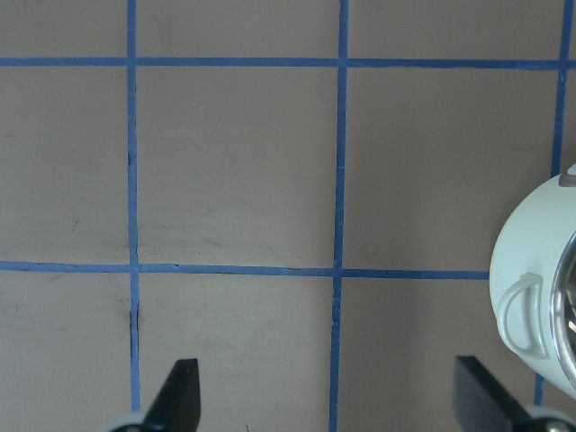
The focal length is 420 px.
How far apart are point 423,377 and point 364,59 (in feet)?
1.217

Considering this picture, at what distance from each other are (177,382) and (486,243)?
43.0 centimetres

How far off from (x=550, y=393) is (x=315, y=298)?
29.6cm

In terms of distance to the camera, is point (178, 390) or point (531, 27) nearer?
point (178, 390)

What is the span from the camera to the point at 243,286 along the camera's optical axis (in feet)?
1.597

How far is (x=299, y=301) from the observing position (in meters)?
0.486

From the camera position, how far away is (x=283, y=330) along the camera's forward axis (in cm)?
48.9

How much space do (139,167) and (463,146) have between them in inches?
14.50

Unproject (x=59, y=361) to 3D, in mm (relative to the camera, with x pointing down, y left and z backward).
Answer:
(177, 281, -503)

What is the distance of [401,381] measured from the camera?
489mm

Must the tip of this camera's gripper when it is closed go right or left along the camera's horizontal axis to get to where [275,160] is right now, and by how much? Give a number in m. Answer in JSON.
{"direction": "left", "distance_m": 0.030}

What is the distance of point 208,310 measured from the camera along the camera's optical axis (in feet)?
1.610

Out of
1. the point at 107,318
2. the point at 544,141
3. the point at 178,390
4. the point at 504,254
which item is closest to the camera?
the point at 178,390

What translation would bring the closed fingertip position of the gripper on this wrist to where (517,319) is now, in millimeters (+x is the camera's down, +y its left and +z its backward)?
(35, -192, -215)

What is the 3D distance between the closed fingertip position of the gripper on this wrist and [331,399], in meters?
0.371

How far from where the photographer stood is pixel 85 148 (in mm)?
480

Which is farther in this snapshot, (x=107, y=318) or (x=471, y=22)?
(x=107, y=318)

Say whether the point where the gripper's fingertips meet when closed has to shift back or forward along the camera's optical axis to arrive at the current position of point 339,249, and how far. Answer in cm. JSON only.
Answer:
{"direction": "forward", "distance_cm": 31.9}

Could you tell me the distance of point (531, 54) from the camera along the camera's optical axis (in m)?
0.454

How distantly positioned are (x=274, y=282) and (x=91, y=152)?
10.19 inches

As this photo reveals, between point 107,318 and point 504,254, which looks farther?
point 107,318

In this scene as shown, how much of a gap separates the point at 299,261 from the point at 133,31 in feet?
1.050

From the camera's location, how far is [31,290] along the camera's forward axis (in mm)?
497

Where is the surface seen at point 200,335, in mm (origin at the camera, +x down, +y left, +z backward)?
(142, 109, -493)

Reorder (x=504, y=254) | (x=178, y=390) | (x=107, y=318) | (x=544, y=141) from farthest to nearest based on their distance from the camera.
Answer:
(x=107, y=318)
(x=544, y=141)
(x=504, y=254)
(x=178, y=390)

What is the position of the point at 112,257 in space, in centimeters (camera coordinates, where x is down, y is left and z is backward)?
(5.0, 21.1, -49.0)

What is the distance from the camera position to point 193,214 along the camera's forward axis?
482 mm
